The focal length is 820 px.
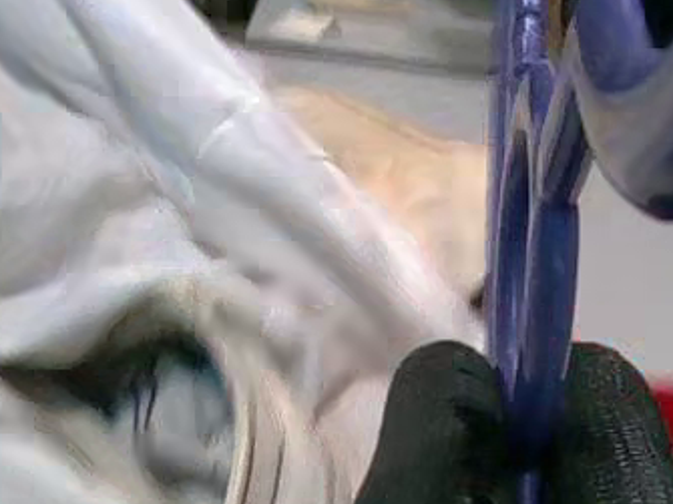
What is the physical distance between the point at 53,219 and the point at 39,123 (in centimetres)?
2.8

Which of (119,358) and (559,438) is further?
(119,358)

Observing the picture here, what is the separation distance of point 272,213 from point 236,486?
3.19 inches

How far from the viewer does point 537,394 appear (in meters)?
0.08

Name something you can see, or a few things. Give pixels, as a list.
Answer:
- hanger (523, 157)

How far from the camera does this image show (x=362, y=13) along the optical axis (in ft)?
3.58

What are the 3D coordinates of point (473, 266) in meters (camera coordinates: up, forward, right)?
(-0.006, 0.320, 0.054)

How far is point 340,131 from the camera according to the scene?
0.50 metres

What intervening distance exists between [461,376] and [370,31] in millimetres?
944

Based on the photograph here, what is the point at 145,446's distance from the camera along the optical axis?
0.21 m

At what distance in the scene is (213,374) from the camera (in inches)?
8.16

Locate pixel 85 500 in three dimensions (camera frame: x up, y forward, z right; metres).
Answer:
(-0.051, 0.168, -0.050)

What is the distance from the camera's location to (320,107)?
1.744 ft

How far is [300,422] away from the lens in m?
0.17

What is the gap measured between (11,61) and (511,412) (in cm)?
18.4

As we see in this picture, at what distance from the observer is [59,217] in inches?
8.30

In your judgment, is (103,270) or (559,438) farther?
(103,270)
